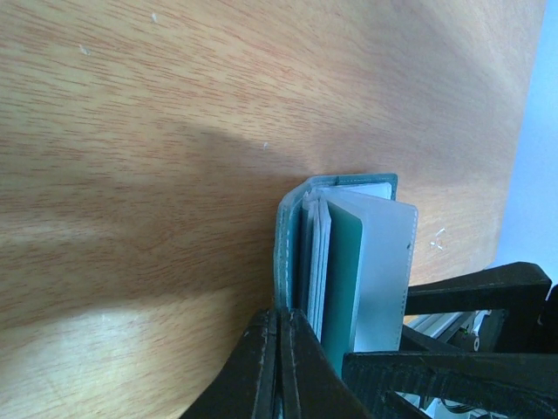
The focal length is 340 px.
<question>Where along the depth axis is the spot at pixel (44, 205), counting from the camera? I need it in centimetres. Number only.</question>
<answer>8.7</answer>
<question>Could you estimate how far the holder at (292, 249) is from the camera? I need it in centimetres. Number only.</question>
<answer>11.1</answer>
<question>Is the spot at pixel (254, 295) at a shallower depth than the spot at pixel (107, 181)? True or false?</question>
<answer>False.</answer>
<question>How far do you reckon the spot at pixel (85, 228) is from the teal credit card at (342, 263)? I need it in centimetres. Number only.</question>
<answer>8.1</answer>
<question>Which is the more faraway one, the spot at pixel (85, 228) or the teal credit card at (342, 263)?</question>
<answer>teal credit card at (342, 263)</answer>
